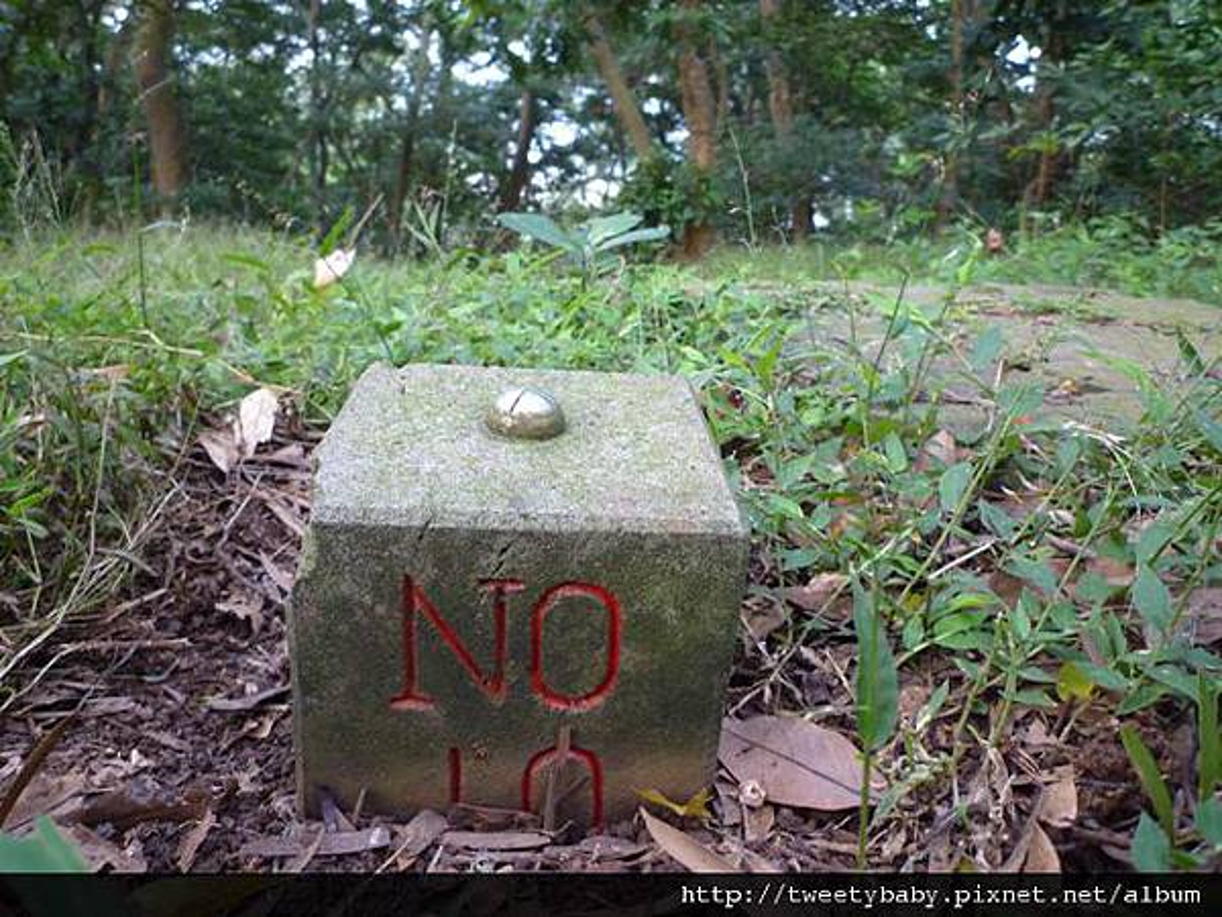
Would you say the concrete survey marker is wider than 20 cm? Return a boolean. false
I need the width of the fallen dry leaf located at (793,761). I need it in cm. 2.7 cm
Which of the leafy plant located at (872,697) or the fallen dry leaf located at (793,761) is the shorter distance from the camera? the leafy plant
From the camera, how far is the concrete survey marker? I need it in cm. 41.4 cm
